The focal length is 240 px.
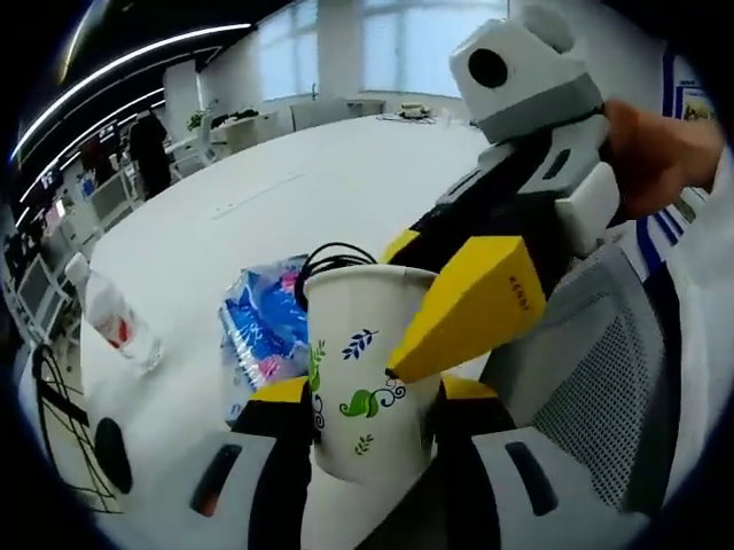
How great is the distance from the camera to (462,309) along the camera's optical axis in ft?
0.188

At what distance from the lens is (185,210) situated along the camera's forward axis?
0.505 m

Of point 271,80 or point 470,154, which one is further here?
point 271,80

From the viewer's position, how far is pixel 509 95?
80 millimetres

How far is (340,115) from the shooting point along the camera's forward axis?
1533 mm

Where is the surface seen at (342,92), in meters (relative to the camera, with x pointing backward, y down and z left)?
(-2.475, -2.332, 0.406)

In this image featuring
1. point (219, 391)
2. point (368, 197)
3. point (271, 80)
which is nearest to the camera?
point (219, 391)

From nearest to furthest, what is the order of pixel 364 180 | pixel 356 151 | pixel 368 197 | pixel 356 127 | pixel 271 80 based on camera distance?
1. pixel 368 197
2. pixel 364 180
3. pixel 356 151
4. pixel 356 127
5. pixel 271 80

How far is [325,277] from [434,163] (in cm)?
68.8

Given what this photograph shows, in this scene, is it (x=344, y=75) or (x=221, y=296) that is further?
(x=344, y=75)

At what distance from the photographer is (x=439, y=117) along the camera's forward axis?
1547mm

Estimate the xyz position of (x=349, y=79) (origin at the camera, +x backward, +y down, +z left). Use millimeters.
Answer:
(-2313, -2421, 308)

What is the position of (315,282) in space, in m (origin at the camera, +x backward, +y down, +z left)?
(-0.092, 0.004, 0.022)

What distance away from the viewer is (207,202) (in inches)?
20.54

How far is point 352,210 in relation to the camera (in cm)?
44.5

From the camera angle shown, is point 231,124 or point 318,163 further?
point 231,124

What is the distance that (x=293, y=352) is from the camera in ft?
0.629

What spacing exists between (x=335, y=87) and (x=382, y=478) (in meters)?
3.511

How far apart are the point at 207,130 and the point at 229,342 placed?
2.415 metres

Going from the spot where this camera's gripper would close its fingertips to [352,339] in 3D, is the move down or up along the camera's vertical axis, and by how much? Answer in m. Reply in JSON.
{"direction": "up", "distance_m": 0.028}

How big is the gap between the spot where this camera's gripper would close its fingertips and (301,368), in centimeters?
10.7

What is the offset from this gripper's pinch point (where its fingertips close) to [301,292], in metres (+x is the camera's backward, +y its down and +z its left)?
(-0.153, -0.027, 0.083)

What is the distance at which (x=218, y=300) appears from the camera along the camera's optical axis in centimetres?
28.6

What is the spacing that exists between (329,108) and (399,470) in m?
1.964

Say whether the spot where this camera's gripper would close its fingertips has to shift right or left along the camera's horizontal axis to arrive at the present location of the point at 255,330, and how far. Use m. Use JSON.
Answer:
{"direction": "left", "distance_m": 0.123}

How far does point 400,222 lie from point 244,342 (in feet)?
1.008

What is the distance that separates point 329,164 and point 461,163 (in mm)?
407
